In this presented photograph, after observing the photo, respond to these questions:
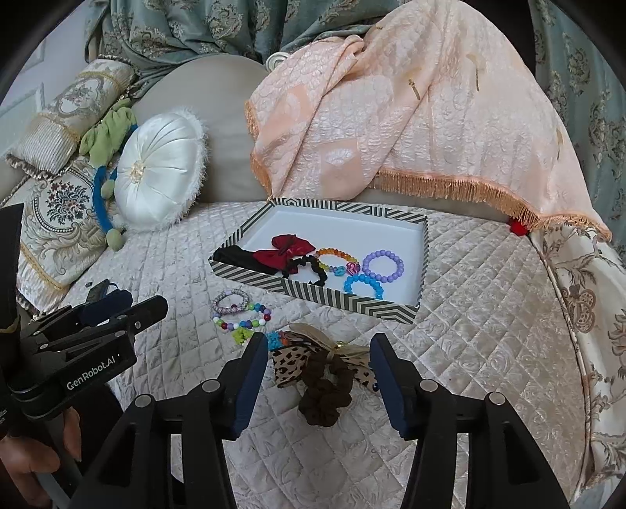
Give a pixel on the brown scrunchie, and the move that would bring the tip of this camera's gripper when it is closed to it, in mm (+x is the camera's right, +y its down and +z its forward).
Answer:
(325, 396), offset (8, 73, 76)

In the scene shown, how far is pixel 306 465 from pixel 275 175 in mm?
576

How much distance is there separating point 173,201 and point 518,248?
0.839 metres

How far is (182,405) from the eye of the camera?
0.221 ft

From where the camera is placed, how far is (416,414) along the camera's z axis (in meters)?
0.065

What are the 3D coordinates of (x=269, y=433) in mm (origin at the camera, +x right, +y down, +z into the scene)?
(-46, 156, 203)

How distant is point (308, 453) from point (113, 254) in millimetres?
739

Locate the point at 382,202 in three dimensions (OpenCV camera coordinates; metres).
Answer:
(0.156, -0.176, 0.530)

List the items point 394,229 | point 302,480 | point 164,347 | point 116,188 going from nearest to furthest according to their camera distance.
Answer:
point 302,480 < point 164,347 < point 394,229 < point 116,188

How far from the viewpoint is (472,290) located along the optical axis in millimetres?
314

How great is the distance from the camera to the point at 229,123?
53.7cm

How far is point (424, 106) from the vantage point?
1.211 ft

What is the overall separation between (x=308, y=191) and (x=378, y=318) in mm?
363

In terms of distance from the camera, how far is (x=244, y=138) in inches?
21.90

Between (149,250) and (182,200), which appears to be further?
(182,200)

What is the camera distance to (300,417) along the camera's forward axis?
0.214m

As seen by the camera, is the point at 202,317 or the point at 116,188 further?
the point at 116,188

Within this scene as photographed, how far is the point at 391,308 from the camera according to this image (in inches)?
10.94
